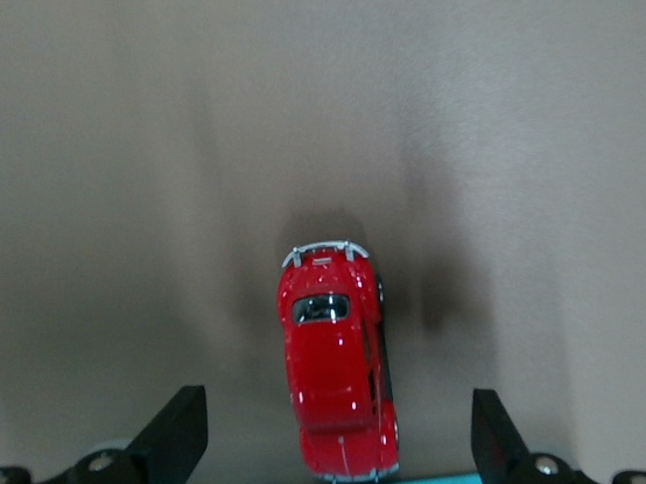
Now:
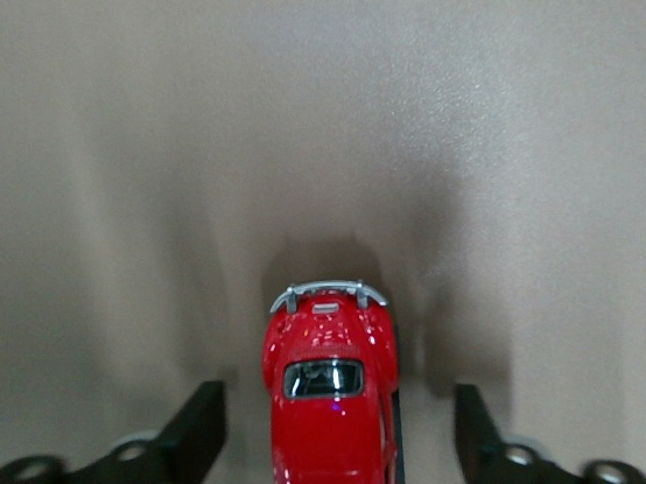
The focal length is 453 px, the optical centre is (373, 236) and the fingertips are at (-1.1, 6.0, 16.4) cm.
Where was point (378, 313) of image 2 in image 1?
[362, 263]
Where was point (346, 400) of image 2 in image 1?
[337, 320]
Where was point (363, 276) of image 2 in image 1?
[350, 237]
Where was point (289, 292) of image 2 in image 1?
[295, 251]
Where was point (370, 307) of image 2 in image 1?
[355, 259]
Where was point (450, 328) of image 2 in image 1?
[422, 278]
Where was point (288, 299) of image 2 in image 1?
[294, 256]
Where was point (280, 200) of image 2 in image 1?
[286, 181]
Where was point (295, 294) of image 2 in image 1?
[299, 252]
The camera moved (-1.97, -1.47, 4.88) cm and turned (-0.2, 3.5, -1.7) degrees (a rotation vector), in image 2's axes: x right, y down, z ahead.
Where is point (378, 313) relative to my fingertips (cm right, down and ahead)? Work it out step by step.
Same point in image 1: (362, 263)
Lens distortion: small
Corrected for the turn = (362, 263) rotated by (0.2, -3.5, 1.7) degrees = (333, 261)
Disparity in y = 261 - 313 = -52 px
Pixels from centre = 261 - 236 = 25 px
Depth = (focal length * move down - pixels from centre * move ahead) / disparity = (453 * (-1.47) - 25 * 4.88) / (-52) = (-665.91 - 122) / (-52) = -787.91 / (-52) = 15.2 cm
Right of the camera = (x - centre x) * depth / focal length = (378 - 373) * 15.2 / 453 = 0.2 cm
Down from the camera = (y - centre y) * depth / focal length = (313 - 236) * 15.2 / 453 = 2.6 cm
From the fingertips = (right, down, depth) - fingertips = (0.2, 2.6, 15.2) - (-1.1, 6.0, 16.4) = (1.3, -3.4, -1.2) cm
Between the fingers? no
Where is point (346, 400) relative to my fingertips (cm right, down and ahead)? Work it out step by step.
Same point in image 1: (337, 320)
Lens distortion: small
Corrected for the turn = (337, 320) rotated by (0.2, -3.5, 1.7) degrees = (307, 317)
Disparity in y = 317 - 400 = -83 px
Pixels from centre = 317 - 236 = 81 px
Depth = (focal length * move down - pixels from centre * move ahead) / disparity = (453 * (-1.47) - 81 * 4.88) / (-83) = (-665.91 - 395.28) / (-83) = -1061.19 / (-83) = 12.8 cm
Right of the camera = (x - centre x) * depth / focal length = (346 - 373) * 12.8 / 453 = -0.8 cm
Down from the camera = (y - centre y) * depth / focal length = (400 - 236) * 12.8 / 453 = 4.6 cm
From the fingertips = (right, down, depth) - fingertips = (-0.8, 4.6, 12.8) - (-1.1, 6.0, 16.4) = (0.3, -1.4, -3.6) cm
Between the fingers? maybe
